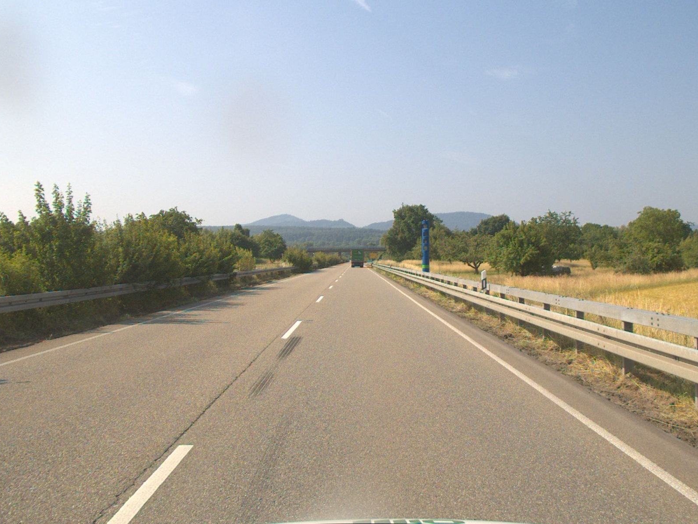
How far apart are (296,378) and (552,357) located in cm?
503

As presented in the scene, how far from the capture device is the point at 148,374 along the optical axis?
936cm

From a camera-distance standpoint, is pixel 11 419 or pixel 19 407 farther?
pixel 19 407

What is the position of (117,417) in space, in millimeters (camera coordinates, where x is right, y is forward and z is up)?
(-2231, 6869, -1426)

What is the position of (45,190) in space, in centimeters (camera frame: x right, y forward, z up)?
(-757, 1782, 171)

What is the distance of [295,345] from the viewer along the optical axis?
1271cm

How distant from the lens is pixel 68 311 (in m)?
17.4

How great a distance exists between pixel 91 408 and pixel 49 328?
9.27 meters

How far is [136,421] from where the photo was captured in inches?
264

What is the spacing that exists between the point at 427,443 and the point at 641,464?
66.9 inches

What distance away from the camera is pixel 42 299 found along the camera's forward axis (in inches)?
620

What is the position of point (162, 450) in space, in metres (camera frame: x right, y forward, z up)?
(-1.49, 5.70, -1.44)

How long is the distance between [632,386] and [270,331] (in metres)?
8.11

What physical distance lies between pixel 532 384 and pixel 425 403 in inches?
75.9

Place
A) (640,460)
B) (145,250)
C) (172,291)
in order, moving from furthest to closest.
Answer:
1. (172,291)
2. (145,250)
3. (640,460)

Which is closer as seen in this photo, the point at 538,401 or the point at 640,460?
the point at 640,460

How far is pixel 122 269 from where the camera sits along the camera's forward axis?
67.8 ft

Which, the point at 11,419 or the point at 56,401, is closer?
the point at 11,419

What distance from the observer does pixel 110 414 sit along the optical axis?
7.16 m

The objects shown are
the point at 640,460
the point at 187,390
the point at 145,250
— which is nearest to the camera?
the point at 640,460

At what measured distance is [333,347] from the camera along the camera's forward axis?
12.4m

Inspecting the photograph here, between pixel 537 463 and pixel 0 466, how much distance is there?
4.03 metres

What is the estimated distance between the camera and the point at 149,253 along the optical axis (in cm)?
2228
